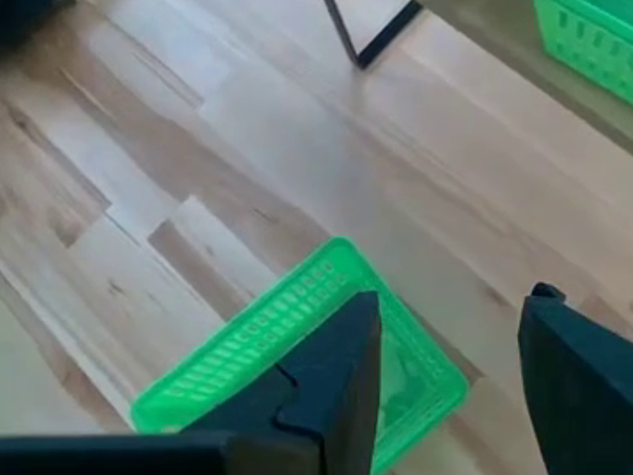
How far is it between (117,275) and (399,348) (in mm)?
200

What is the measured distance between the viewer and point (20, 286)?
1.414 ft

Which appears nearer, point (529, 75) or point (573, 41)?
point (573, 41)

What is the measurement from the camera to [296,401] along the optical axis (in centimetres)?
6.6

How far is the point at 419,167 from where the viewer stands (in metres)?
0.385

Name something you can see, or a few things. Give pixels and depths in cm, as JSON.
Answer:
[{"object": "green basket", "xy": [265, 330], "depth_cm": 35.5}]

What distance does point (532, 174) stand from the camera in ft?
1.200

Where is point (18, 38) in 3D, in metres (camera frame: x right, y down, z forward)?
(-0.235, -0.160, 0.487)

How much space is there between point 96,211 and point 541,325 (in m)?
0.396

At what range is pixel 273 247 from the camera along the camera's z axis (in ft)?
1.294

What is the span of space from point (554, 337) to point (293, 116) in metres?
0.353

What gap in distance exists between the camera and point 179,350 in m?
0.392

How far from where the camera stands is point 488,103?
0.384 metres

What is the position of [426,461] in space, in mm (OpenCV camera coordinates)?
(66, 133, 339)

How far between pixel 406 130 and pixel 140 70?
212 millimetres

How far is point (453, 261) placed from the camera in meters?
0.364

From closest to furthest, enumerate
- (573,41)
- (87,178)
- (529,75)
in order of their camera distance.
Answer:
(573,41) → (529,75) → (87,178)

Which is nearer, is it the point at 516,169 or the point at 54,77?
the point at 516,169
